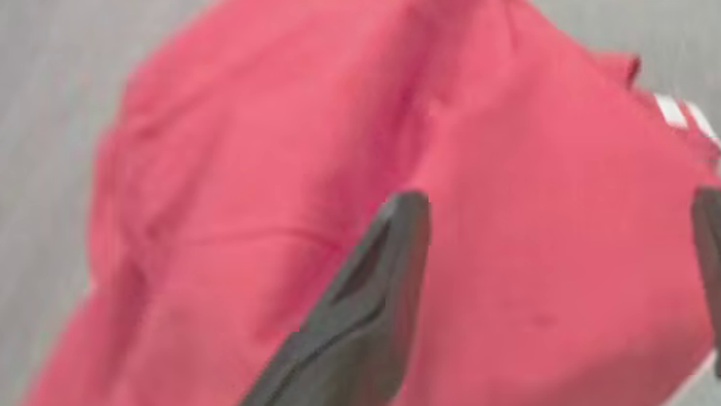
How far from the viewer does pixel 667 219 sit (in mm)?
143

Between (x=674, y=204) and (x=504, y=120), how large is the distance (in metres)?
0.049

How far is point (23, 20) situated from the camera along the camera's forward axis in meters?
1.495

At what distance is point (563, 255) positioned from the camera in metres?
0.144

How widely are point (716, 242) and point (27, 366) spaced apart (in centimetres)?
96.1

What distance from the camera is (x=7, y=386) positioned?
916 millimetres

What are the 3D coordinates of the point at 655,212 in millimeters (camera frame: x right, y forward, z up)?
(68, 144, -3)

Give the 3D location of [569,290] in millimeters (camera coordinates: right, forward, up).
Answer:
(45, 139, -20)

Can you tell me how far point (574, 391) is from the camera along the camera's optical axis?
12.8 cm

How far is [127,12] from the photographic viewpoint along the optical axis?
135.0 cm

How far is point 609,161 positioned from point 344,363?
0.336 feet

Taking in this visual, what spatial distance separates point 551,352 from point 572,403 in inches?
0.43

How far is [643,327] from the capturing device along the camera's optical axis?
13.3cm

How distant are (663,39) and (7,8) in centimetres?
156.7

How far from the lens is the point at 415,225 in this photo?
0.325 feet

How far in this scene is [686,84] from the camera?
0.259 metres

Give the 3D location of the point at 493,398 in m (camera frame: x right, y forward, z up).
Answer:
(0.026, 0.129, -0.038)
